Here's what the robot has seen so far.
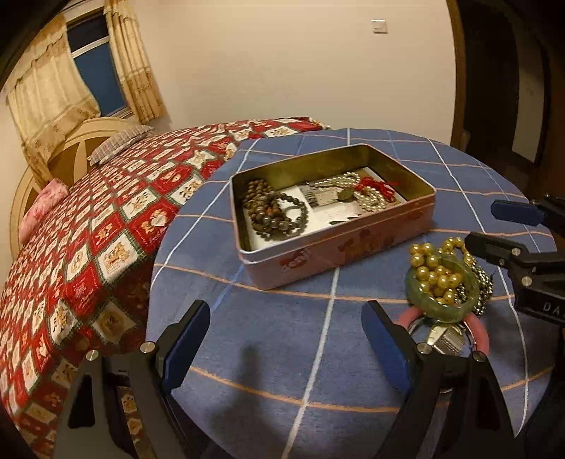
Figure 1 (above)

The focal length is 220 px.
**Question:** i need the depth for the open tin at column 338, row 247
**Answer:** Roughly 178mm from the viewpoint.

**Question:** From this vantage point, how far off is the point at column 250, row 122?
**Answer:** It's roughly 633mm from the lens.

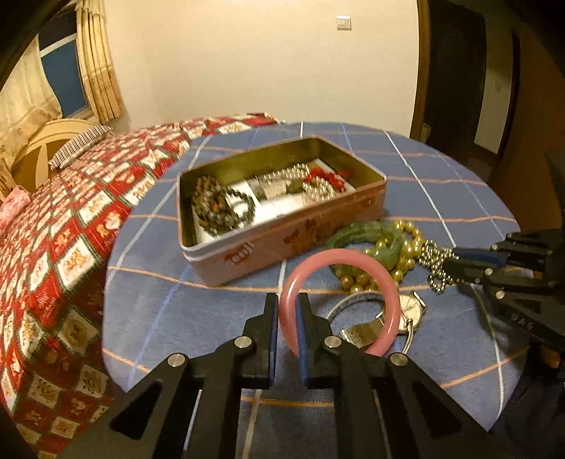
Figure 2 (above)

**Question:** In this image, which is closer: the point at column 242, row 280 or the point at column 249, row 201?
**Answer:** I'd say the point at column 242, row 280.

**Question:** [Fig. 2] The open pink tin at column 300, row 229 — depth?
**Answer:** I'd estimate 179mm.

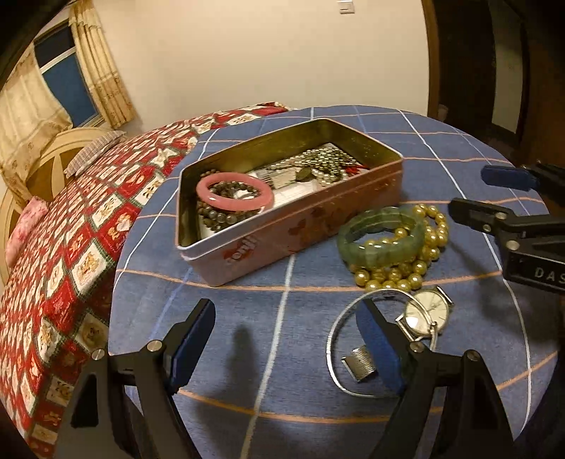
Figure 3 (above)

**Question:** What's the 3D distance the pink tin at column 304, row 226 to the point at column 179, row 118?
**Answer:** 2519mm

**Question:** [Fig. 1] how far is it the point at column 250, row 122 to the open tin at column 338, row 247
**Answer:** It's about 629mm.

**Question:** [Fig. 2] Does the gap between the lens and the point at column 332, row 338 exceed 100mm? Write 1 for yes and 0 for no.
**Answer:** 0

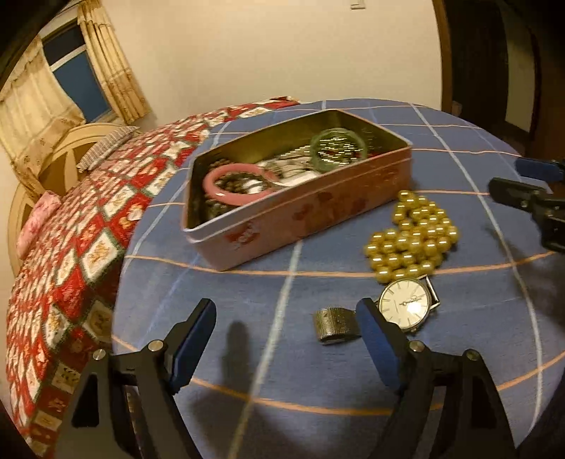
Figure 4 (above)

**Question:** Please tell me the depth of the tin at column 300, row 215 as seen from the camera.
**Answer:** I'd say 158mm.

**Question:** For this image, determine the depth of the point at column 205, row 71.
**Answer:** The depth is 1429mm.

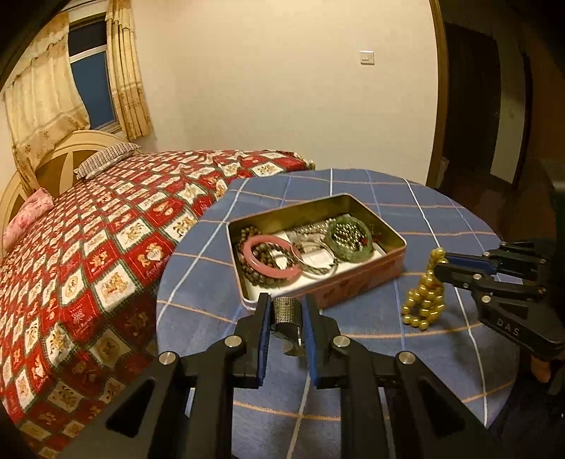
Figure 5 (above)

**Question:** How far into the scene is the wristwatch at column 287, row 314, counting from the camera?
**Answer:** Roughly 110mm from the viewpoint.

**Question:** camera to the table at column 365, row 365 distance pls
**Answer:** Depth: 62mm.

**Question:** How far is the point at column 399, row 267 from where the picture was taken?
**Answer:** 243mm from the camera.

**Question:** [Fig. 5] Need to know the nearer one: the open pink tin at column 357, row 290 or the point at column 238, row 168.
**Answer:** The open pink tin at column 357, row 290 sits closer.

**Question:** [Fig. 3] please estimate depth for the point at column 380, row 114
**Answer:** I'd estimate 342mm.

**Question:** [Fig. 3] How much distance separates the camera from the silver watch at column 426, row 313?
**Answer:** It's 108mm away.

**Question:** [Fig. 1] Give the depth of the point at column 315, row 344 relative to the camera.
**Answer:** Close to 144mm.

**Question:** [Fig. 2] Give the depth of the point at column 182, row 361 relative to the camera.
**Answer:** Roughly 63mm from the viewpoint.

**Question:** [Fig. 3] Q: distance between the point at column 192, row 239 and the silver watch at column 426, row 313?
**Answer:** I get 192mm.

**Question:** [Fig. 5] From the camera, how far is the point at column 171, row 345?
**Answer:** Maybe 190mm.

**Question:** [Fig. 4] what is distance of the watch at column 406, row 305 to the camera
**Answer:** Roughly 108mm from the viewpoint.

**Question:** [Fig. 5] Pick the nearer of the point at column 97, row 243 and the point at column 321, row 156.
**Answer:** That would be the point at column 97, row 243.

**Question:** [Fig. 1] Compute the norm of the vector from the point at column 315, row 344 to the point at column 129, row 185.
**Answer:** Roughly 621mm.

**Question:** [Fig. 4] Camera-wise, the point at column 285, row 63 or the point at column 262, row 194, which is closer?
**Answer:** Should be the point at column 262, row 194.

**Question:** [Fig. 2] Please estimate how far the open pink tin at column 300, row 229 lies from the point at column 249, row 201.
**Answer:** Somewhere around 96mm.

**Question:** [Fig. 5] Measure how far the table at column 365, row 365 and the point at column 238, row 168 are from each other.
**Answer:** ~581mm

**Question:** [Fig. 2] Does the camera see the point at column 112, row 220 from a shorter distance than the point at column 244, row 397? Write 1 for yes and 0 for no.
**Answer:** 0

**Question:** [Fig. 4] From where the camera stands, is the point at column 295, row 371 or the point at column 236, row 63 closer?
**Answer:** The closer one is the point at column 295, row 371.

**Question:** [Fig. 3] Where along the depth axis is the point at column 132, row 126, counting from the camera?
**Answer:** I'd say 1595mm.

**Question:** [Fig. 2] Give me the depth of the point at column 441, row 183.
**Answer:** Around 263mm.

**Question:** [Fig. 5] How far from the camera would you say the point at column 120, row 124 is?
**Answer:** Estimated at 1396mm.

